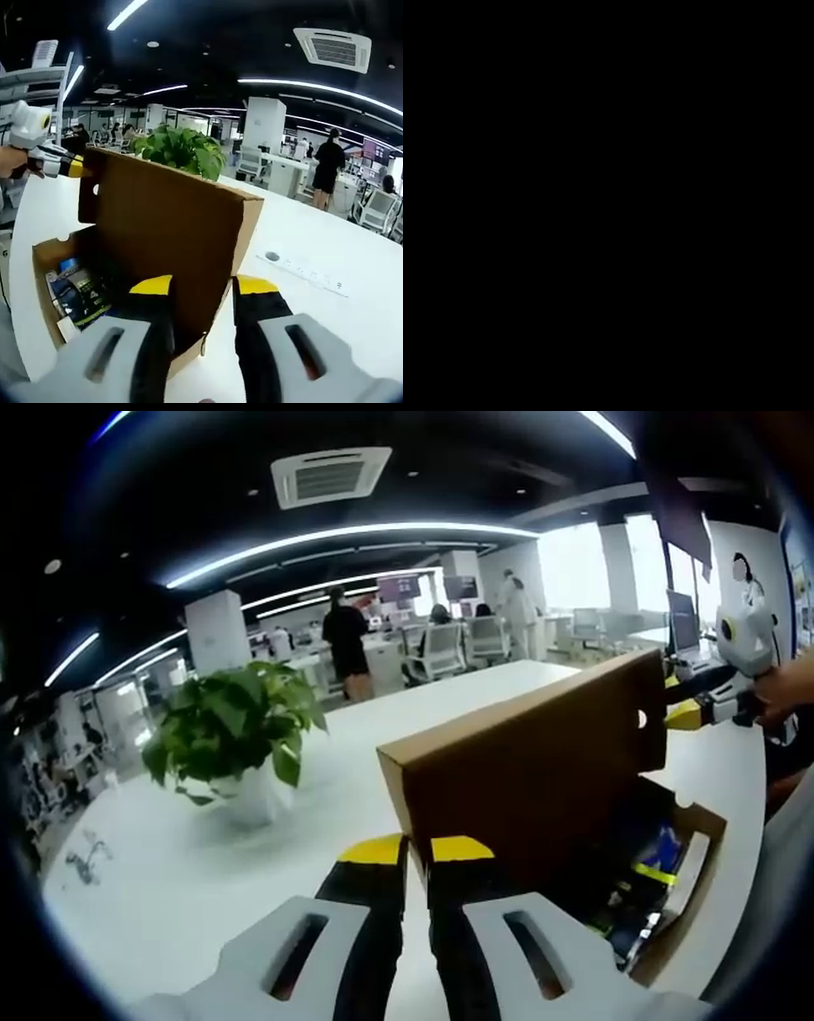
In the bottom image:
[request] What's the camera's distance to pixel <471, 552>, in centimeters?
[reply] 580 centimeters.
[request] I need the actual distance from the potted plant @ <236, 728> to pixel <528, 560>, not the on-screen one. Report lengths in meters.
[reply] 6.44 meters.
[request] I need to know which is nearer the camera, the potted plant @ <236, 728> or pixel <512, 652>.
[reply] The potted plant @ <236, 728>.
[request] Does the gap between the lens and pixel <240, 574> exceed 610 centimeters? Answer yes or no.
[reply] No.
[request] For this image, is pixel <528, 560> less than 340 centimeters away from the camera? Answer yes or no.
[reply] No.
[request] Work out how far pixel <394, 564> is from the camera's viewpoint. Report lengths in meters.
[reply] 5.92 meters.
